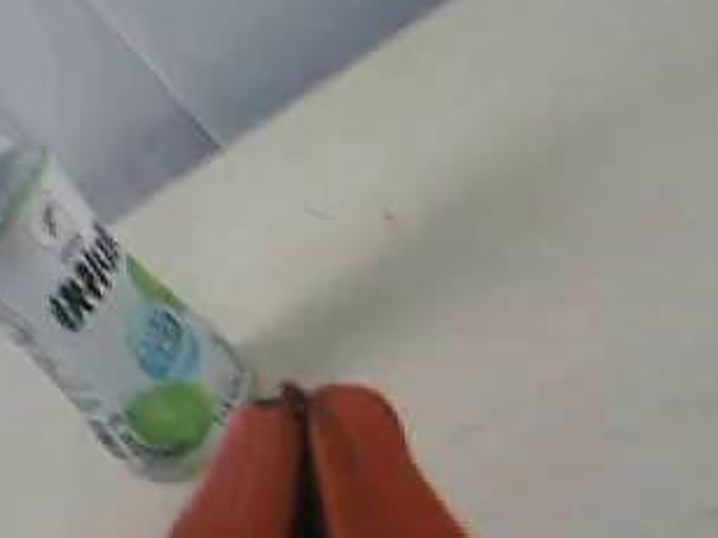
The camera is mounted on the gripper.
Query: From where this photo was taken, how far away is pixel (312, 29) (cm)? Number only.
Result: 74.7
Query: In the actual world, pixel (225, 272) is how far from pixel (251, 181) (cm)? Number only.
Result: 7.9
Query: Looking at this photo, would you say pixel (688, 61) is nearer to the camera than pixel (225, 272)?
Result: yep
